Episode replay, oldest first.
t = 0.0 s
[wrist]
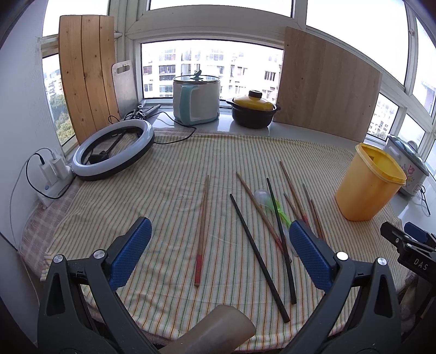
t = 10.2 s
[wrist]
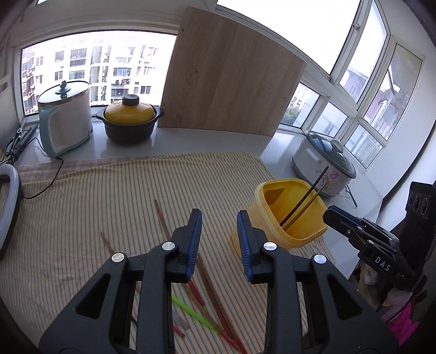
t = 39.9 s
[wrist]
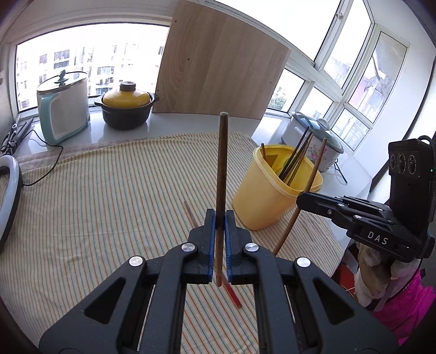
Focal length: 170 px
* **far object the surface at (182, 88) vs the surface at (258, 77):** the surface at (258, 77)
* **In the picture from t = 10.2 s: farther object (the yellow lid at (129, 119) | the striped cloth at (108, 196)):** the yellow lid
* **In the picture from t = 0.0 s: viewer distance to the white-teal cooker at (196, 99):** 0.478 m
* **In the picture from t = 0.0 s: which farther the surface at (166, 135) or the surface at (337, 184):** the surface at (166, 135)
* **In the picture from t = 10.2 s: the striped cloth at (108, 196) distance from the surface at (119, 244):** 0.105 m
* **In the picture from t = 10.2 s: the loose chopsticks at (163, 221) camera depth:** 0.294 m
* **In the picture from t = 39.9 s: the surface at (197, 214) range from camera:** 0.309 m
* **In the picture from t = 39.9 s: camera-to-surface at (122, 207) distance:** 0.259 m
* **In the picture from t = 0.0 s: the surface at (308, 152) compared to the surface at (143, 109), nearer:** the surface at (308, 152)
